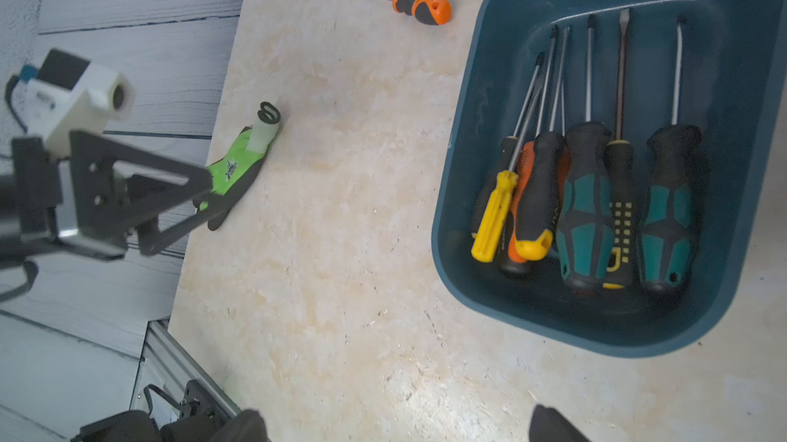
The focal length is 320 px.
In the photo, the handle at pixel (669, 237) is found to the right of the gripper.
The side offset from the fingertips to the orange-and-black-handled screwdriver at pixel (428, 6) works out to 27 mm right.
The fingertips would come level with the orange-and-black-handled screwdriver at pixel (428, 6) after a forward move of 324 mm.
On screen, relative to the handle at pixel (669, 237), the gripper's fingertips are lower.
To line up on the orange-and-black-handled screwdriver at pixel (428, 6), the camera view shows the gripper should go up.
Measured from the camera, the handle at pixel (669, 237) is 189 mm away.
